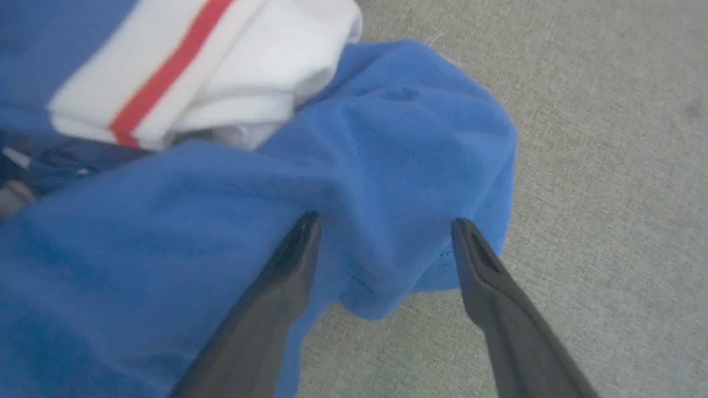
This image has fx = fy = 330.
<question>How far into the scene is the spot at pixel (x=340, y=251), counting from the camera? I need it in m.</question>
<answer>0.103 meters</answer>
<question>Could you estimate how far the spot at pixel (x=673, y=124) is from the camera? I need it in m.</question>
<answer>0.159 meters</answer>
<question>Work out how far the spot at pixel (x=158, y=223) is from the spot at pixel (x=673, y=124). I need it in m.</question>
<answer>0.235 meters</answer>
